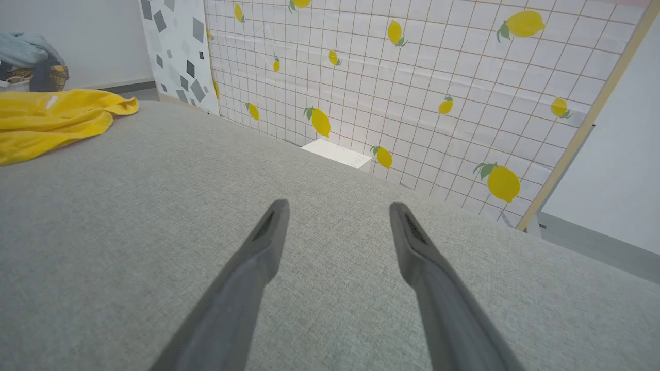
(1) How far into the scene is the wall at 438,66, counting from the camera?
(1) 63 centimeters
(2) 121 centimeters
Solution: 1
(2) Does point 540,17 sit beyond the 20 centimeters mark from the camera?
(1) No
(2) Yes
Solution: 2
(3) Is point 130,148 less than 18 centimeters out from the lens?
(1) Yes
(2) No
Solution: 2
(4) How far into the scene is point 588,192, counting from the camera?
(1) 72 centimeters
(2) 36 centimeters
Solution: 1
(5) Point 554,29 or point 262,269, farther from camera?
(1) point 262,269
(2) point 554,29
Solution: 2
(6) Determine whether point 97,127 is located at a distance greater than 13 centimeters from the camera.
(1) Yes
(2) No
Solution: 1
